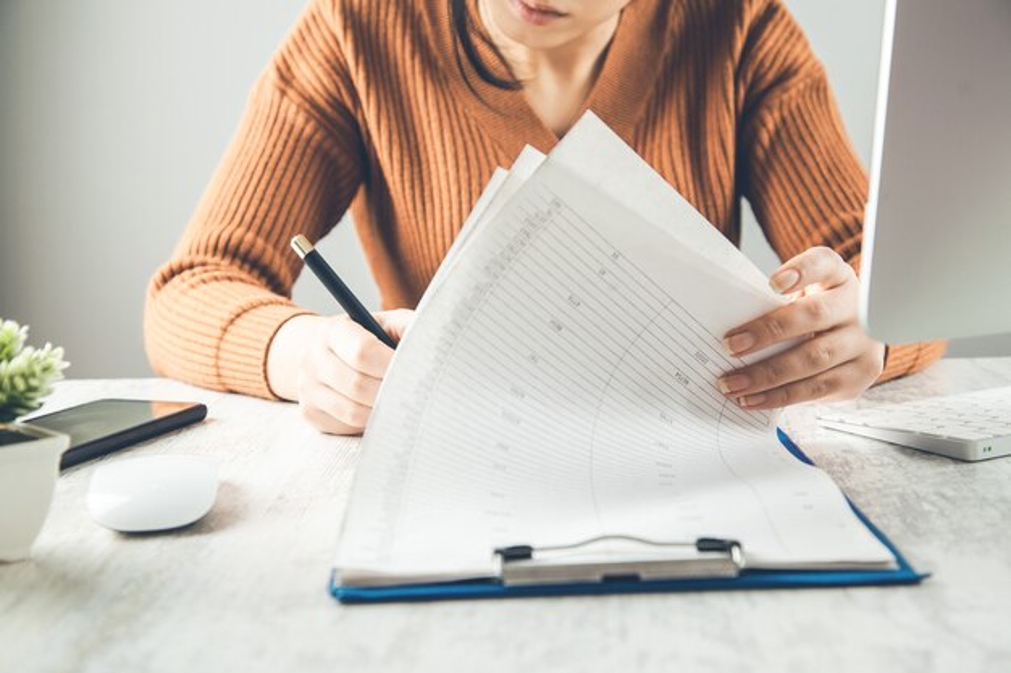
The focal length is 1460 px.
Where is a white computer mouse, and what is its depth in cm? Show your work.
Location: (152, 493)
Opposite edges: (88, 501), (217, 484)
Span in pixels = sqrt((217 - 88)**2 + (501 - 484)**2) = 130 px
Physical span ~ 5.6 cm
Depth = focal length * physical span / span in pixels = 1460 * 5.6 / 130 = 62.9 cm
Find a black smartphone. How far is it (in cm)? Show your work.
Location: (115, 425)
Opposite edges: (31, 423), (205, 410)
Span in pixels = sqrt((205 - 31)**2 + (423 - 410)**2) = 174 px
Physical span ~ 9.4 cm
Depth = focal length * physical span / span in pixels = 1460 * 9.4 / 174 = 78.9 cm
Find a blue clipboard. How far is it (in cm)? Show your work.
Location: (654, 585)
Opposite edges: (339, 599), (926, 575)
Span in pixels = sqrt((926 - 339)**2 + (599 - 575)**2) = 587 px
Physical span ~ 22.5 cm
Depth = focal length * physical span / span in pixels = 1460 * 22.5 / 587 = 56.0 cm
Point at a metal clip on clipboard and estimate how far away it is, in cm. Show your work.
Location: (620, 562)
Opposite edges: (501, 565), (743, 555)
Span in pixels = sqrt((743 - 501)**2 + (565 - 555)**2) = 242 px
Physical span ~ 9.4 cm
Depth = focal length * physical span / span in pixels = 1460 * 9.4 / 242 = 56.7 cm
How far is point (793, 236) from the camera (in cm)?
111.7
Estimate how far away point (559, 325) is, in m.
0.683
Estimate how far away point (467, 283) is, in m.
0.660
